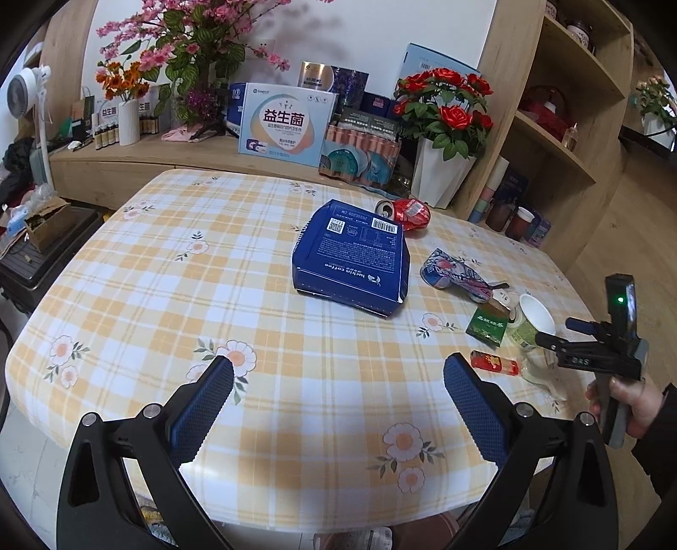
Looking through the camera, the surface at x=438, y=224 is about 55.9 cm away.
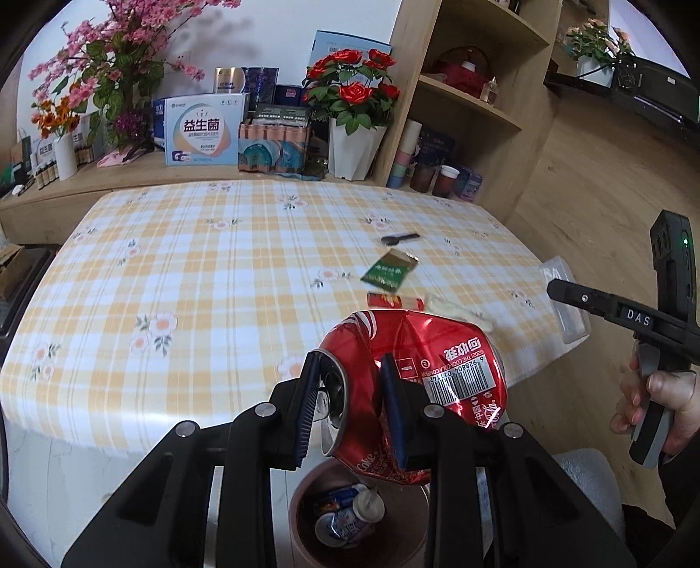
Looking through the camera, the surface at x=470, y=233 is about 64.5 cm away.
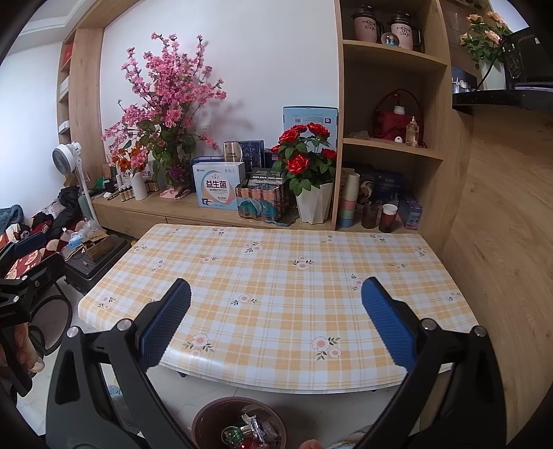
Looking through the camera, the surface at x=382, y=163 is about 97.7 cm away.
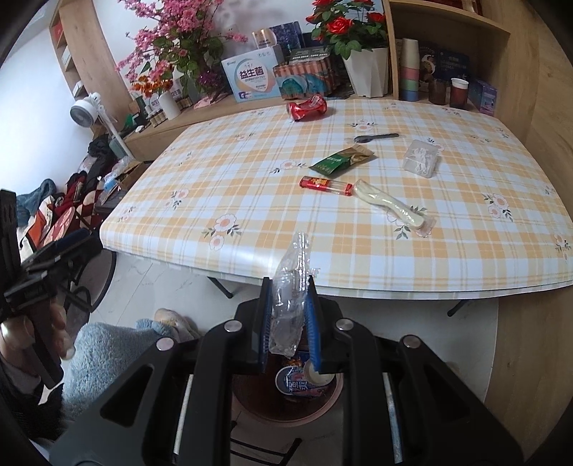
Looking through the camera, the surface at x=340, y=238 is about 28.3 cm away.
